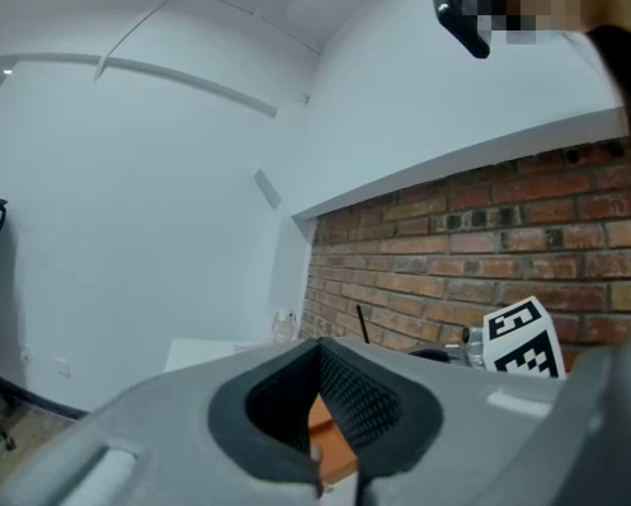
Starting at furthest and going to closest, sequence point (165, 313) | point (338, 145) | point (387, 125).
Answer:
point (165, 313), point (338, 145), point (387, 125)

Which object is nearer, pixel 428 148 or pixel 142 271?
pixel 428 148

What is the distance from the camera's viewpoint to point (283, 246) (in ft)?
3.288

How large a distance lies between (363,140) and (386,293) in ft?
1.707

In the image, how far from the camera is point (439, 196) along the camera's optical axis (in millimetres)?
483

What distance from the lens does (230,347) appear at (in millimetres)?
750

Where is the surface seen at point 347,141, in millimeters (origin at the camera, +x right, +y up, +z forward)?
(122, 434, 676)

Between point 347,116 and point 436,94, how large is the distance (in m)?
0.435

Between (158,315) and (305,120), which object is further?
(305,120)

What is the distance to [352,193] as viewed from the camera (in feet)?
2.098

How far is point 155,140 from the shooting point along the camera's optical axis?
759 millimetres

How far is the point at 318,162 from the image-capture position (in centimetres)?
85.8

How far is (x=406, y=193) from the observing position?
58.9 cm

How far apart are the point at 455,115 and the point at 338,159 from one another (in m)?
0.458

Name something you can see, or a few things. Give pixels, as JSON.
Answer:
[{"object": "orange container", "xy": [324, 420]}]

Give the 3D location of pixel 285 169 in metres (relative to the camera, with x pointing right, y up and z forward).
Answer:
(-0.173, 0.469, 1.019)

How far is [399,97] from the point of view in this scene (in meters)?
0.471

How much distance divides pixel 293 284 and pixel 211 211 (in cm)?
58.7
